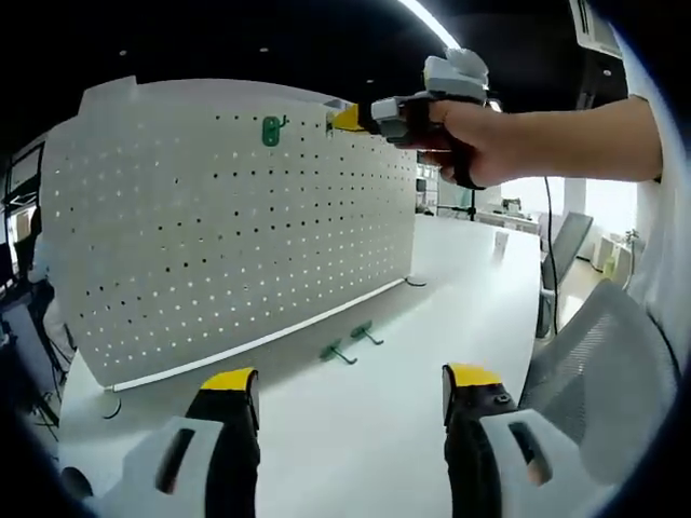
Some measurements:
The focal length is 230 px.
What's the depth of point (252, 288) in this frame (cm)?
About 30.6 cm from the camera.
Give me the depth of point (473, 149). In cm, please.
The depth is 18.6 cm.
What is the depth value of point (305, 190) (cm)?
That's 32.6 cm.
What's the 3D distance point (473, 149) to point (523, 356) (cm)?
roughly 32.4 cm
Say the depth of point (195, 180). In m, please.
Roughly 0.216 m.
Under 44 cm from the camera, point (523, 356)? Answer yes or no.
yes
